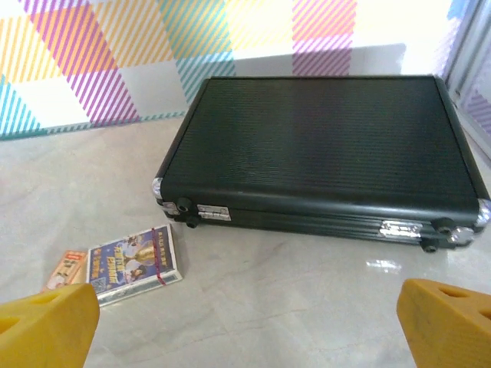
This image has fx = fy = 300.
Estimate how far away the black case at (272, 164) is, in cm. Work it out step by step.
True size ≈ 29.3 cm
Endpoints: (160, 166), (475, 163)
Apparent size = √((475 - 160)² + (166 - 163)²) = 315 px
Depth = focal length × true size / apparent size = 300 × 29.3 / 315 = 27.9 cm
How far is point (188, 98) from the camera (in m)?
0.49
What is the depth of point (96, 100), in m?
0.49
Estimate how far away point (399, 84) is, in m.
0.35
